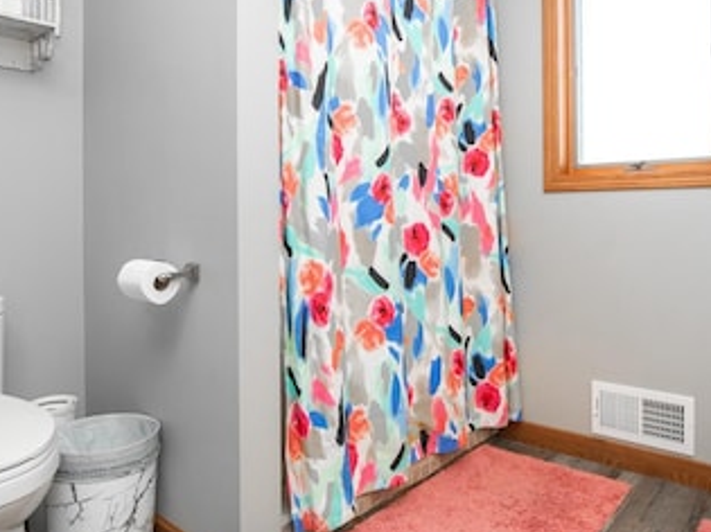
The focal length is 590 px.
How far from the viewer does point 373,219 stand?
184 cm

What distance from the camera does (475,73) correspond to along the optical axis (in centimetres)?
219

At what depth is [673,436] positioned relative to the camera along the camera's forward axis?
6.52ft

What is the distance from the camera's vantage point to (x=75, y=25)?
193 cm

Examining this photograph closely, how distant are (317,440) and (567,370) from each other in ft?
3.52

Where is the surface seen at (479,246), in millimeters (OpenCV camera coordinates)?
(483, -83, 2233)

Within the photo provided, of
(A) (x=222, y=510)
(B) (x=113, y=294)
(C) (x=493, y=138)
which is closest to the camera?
(A) (x=222, y=510)

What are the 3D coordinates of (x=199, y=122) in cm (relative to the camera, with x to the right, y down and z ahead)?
(-39, -37, 150)

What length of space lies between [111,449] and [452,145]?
142 centimetres

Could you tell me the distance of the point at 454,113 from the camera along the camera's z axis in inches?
83.6

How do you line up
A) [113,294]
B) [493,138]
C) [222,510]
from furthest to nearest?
[493,138] > [113,294] > [222,510]

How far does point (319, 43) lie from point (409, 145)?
49 cm

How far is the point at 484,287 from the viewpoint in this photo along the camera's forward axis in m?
2.26

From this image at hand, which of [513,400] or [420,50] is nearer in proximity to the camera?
[420,50]

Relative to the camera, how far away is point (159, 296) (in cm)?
151

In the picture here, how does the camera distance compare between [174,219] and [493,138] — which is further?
[493,138]

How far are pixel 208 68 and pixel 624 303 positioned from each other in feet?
5.17

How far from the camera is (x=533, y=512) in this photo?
1854 millimetres

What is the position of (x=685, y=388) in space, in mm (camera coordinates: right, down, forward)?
(1107, 401, 1953)

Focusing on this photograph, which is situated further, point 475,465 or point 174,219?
point 475,465

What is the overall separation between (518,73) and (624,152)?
1.70 ft

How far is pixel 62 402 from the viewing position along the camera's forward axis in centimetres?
189

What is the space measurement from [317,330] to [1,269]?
39.0 inches
